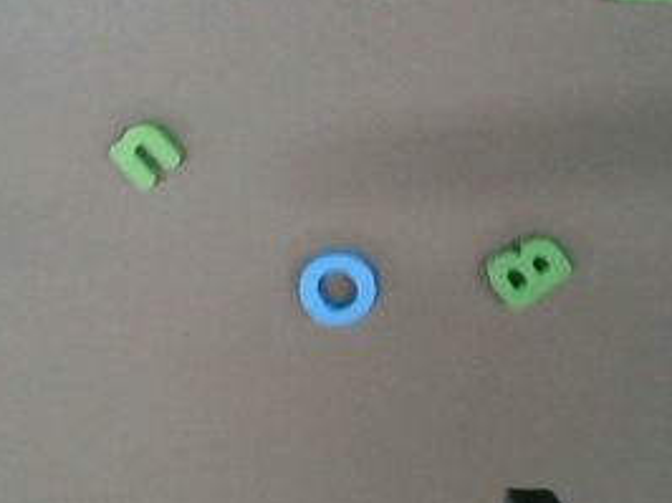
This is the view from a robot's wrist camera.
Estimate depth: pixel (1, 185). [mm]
About 418 mm.
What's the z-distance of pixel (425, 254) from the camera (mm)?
About 427 mm.
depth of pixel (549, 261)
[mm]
About 422 mm.
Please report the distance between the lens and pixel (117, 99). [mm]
About 404 mm.
